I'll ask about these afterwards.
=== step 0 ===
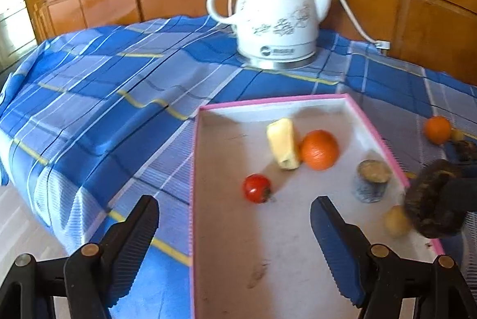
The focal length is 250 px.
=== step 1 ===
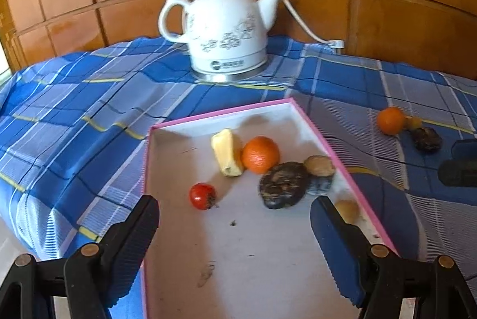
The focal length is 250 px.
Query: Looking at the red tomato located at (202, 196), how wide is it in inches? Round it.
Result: 1 in.
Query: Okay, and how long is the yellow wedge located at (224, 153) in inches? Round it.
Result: 2 in.
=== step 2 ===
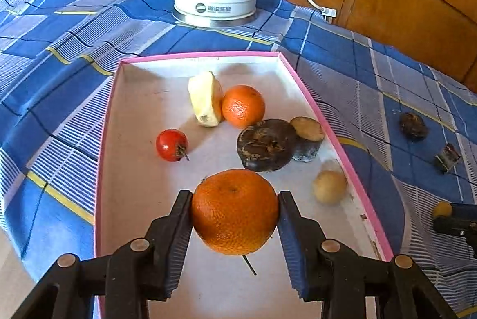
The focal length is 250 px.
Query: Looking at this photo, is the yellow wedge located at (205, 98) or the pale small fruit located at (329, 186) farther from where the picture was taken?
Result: The yellow wedge.
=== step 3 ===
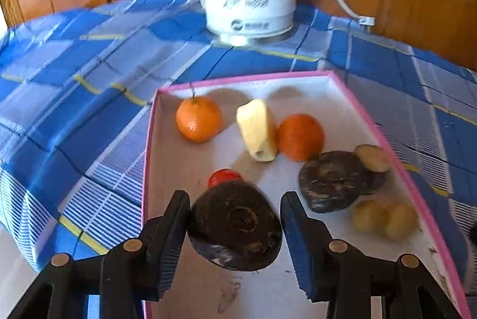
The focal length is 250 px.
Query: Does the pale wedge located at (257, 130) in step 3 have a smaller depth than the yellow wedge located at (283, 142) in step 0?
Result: Yes.
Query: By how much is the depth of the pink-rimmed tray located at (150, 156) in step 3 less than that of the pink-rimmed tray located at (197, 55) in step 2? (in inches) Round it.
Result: 3 in.
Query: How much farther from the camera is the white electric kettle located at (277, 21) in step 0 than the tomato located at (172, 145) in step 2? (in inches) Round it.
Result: 7 in.
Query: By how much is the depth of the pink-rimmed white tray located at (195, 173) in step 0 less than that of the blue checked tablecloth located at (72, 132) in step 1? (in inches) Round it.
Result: 5 in.
